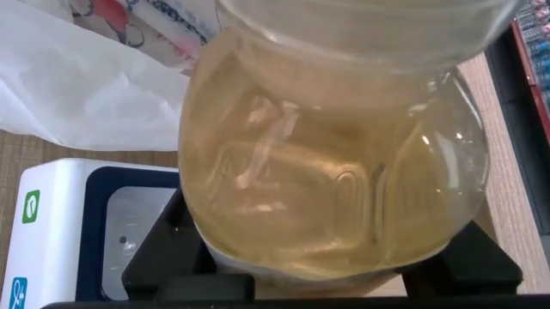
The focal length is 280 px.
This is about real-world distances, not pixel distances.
(1) I'm wondering how far the point at (99, 188) is from the point at (91, 91).
Solution: Straight line: 8.4 centimetres.
(2) Can you tell how far the point at (91, 91) is from the camera?
Solution: 15.4 centimetres or so.
(3) From where this photo was taken, how far away is the point at (125, 27)?
Solution: The point at (125, 27) sits about 25.2 centimetres away.
(4) Is the point at (517, 239) more distant from the camera than 40 centimetres? True or false?
Solution: False
(5) Tell me the distance from the viewpoint to the point at (148, 81).
Solution: About 17.2 centimetres.
(6) how far the point at (517, 239) from the point at (82, 238)
Solution: That's roughly 37.0 centimetres.
(7) Please report the distance between the lens and the point at (120, 212).
Solution: Somewhere near 21.3 centimetres.
(8) I'd like the distance from the camera to the point at (99, 188).
Solution: Estimated at 20.6 centimetres.
